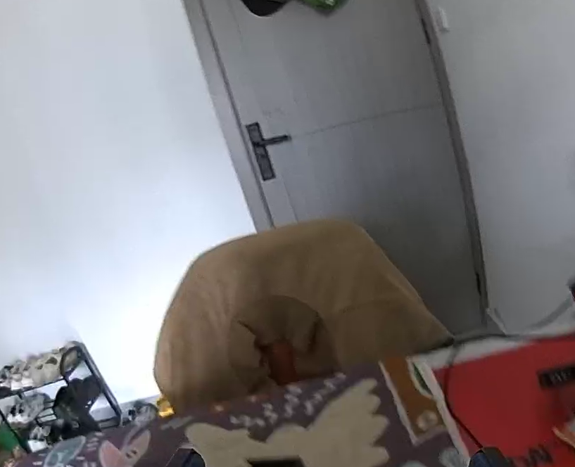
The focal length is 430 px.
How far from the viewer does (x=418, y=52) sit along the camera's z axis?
1574 mm

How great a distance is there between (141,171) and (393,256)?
3.631ft

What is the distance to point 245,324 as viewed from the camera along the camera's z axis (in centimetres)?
77.4

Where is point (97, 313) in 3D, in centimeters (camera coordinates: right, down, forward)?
(-90.6, 33.2, 189.8)

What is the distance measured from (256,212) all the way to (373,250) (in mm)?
1120

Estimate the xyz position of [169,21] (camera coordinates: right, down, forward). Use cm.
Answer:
(-48.3, -88.5, 157.6)

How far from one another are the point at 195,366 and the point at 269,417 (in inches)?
12.13

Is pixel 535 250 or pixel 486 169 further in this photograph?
pixel 486 169

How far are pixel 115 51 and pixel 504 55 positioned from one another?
1.426 meters

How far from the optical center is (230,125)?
167.7 cm

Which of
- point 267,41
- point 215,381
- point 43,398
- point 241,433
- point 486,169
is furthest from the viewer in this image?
point 43,398

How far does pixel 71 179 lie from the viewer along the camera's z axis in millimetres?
1740

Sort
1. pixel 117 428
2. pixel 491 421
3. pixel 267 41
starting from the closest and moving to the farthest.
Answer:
pixel 491 421, pixel 117 428, pixel 267 41

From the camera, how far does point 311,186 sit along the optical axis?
1.729 m

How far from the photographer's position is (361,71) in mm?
1608

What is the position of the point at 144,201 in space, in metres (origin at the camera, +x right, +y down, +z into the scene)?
(-0.596, -0.155, 1.761)

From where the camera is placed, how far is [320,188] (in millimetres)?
1729

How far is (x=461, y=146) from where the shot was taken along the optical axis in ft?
5.393

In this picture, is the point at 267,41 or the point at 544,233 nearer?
the point at 544,233

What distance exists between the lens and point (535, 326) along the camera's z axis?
4.112 feet

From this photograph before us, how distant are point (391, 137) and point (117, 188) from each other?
1.133 meters

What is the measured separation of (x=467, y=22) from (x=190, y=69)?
102.2cm

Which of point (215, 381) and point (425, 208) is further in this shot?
point (425, 208)
